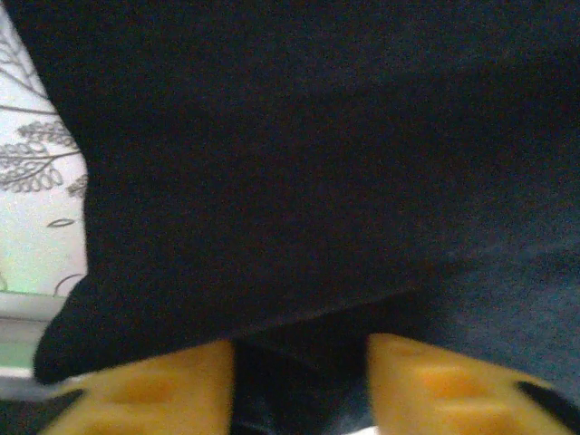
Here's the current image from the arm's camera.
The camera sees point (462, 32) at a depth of 7.2cm.
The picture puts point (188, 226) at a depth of 7.8cm.
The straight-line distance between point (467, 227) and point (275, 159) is 5.0cm.
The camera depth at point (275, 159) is 7.8cm.
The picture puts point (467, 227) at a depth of 8.7cm.
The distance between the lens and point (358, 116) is 7.8cm.
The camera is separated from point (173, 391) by 6.5cm.
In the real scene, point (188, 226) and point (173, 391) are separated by 3.3cm, point to point.
